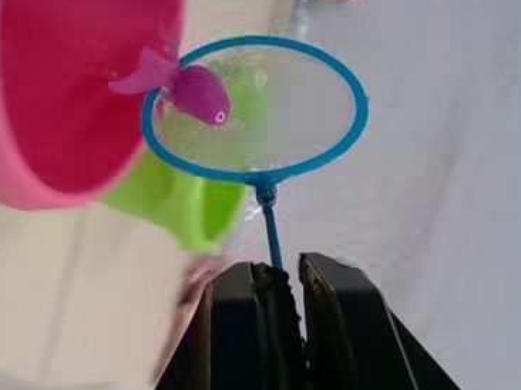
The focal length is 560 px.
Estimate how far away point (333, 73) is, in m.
0.195
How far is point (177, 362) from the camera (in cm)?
7.0
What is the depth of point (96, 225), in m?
0.376
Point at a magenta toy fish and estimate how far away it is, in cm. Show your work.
Position in the image: (195, 88)
Endpoints: (135, 70), (231, 103)
Span in pixels = sqrt((231 - 135)^2 + (103 - 70)^2) = 102 px
True span: about 3.4 cm
Distance from the camera = focal length * true span / span in pixels = 560 * 3.4 / 102 = 18.7 cm
